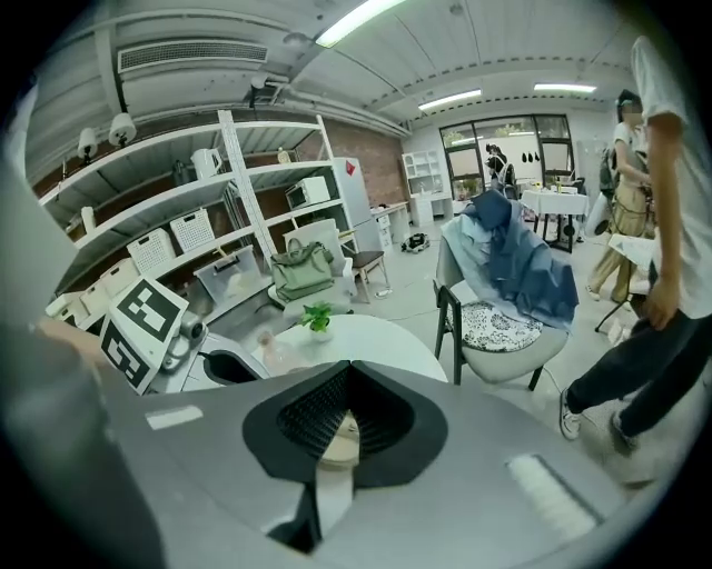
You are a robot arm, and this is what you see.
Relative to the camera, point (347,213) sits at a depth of 6 ft.
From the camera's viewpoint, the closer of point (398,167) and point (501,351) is point (501,351).
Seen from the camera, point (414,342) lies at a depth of 1 ft.
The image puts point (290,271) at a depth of 4 ft.
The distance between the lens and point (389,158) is 11 ft.
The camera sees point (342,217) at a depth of 6 ft.
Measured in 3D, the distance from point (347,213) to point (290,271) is 3 ft.
